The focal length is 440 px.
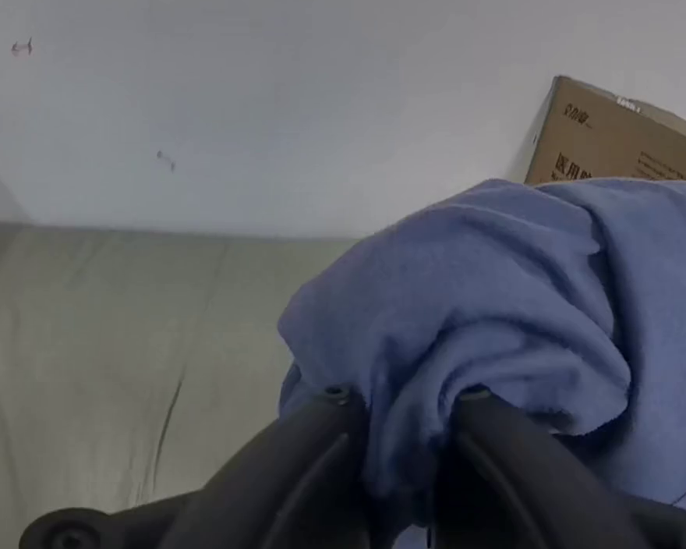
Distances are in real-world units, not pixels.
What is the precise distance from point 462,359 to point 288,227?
3.253 feet

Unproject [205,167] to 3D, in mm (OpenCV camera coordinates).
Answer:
(-306, -224, 928)

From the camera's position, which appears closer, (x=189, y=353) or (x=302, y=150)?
(x=189, y=353)

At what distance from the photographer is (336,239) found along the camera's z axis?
1.093 m

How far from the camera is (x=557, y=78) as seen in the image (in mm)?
972

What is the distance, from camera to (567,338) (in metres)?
0.096

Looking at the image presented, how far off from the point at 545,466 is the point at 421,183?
1.055 meters

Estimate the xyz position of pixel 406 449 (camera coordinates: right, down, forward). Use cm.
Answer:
(1.3, 3.9, 9.4)

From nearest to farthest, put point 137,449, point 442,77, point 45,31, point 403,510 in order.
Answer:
point 403,510, point 137,449, point 45,31, point 442,77

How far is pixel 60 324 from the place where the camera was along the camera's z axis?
68.5 centimetres

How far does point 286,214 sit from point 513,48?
2.229 feet

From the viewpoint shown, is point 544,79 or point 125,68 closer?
point 125,68

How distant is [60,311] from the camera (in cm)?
71.0

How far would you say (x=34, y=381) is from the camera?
58.0 centimetres

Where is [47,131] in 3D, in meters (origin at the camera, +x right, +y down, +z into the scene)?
(-0.644, -0.268, 0.792)

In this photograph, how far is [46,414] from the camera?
1.791 feet

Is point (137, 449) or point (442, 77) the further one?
point (442, 77)

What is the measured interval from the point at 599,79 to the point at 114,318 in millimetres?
1294

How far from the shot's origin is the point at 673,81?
1.047 meters

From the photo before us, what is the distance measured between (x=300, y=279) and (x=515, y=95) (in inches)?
27.12

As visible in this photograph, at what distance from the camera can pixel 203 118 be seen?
0.861 metres

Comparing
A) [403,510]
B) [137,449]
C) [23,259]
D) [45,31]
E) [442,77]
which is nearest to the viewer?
[403,510]

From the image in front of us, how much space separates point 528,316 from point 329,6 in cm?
86.6
